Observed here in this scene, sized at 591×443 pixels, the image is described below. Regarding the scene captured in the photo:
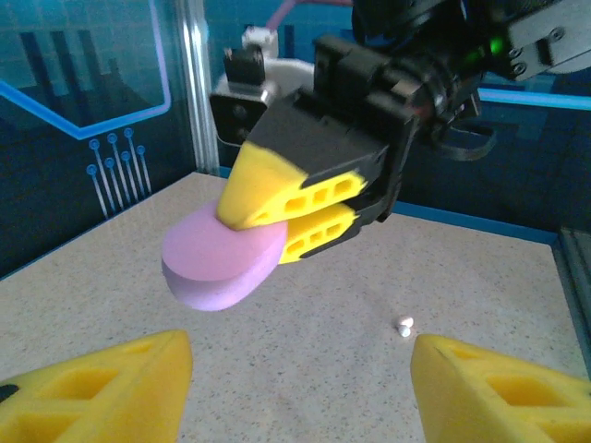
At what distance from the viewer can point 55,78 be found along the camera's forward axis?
52.5cm

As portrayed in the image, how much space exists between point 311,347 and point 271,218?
0.28 meters

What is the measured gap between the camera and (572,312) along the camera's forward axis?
441 millimetres

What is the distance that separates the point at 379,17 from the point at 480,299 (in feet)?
1.25

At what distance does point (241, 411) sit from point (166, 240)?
249 millimetres

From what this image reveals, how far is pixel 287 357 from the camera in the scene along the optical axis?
15.03 inches

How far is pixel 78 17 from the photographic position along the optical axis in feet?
1.76

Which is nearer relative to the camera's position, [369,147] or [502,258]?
[369,147]

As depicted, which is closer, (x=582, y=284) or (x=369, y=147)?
(x=369, y=147)

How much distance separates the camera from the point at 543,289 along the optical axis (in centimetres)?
47.7

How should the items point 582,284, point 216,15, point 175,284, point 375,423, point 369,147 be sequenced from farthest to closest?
point 216,15 → point 582,284 → point 375,423 → point 369,147 → point 175,284

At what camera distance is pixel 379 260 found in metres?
0.53

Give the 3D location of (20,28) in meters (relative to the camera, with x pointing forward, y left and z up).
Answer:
(0.473, 0.365, 0.256)

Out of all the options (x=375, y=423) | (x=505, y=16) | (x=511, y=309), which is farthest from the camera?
(x=511, y=309)

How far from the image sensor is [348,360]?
37.8 cm

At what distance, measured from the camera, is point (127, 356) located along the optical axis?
0.239 feet

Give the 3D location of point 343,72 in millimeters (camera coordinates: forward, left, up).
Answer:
(166, -22, 69)

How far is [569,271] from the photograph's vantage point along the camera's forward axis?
51.0 centimetres

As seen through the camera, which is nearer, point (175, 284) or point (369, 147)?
point (175, 284)

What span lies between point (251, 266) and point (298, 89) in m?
0.10

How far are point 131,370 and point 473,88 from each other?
240 millimetres

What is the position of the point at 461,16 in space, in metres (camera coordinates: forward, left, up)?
(0.223, -0.104, 0.128)

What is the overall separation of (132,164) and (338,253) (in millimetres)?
431
